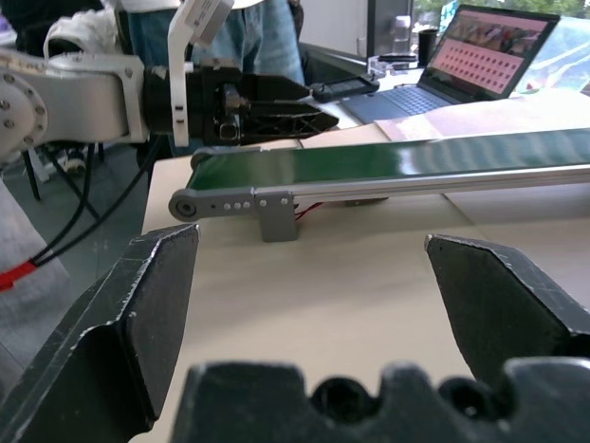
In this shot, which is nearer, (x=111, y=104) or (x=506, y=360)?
(x=506, y=360)

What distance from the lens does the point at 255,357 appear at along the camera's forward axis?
0.303 metres

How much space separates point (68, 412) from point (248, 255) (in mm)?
348

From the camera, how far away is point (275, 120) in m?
0.290

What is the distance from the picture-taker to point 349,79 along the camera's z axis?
3.338 ft

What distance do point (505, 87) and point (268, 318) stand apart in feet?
2.405

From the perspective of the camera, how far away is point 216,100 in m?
0.264

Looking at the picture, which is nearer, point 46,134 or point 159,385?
point 159,385

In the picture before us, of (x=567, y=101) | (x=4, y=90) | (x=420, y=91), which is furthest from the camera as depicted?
(x=420, y=91)

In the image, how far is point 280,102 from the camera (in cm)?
28.6

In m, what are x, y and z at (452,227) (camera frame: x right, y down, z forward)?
(0.172, 0.006, 0.413)

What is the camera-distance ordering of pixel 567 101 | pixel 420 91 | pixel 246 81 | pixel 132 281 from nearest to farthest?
pixel 132 281 → pixel 246 81 → pixel 567 101 → pixel 420 91

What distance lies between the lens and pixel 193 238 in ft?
0.327

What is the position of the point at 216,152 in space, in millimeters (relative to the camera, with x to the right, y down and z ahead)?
(-93, -83, 450)

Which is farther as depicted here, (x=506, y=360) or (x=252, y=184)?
(x=252, y=184)

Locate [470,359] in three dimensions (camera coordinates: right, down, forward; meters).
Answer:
(0.039, 0.031, 0.085)

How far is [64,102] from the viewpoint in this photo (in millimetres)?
228

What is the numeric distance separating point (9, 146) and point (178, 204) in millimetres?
158

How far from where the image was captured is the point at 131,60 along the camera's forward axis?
246 millimetres

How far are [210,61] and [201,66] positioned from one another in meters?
0.012

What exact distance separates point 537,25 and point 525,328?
886mm

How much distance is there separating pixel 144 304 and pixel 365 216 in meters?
0.391

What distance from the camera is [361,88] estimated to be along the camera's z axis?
0.973m
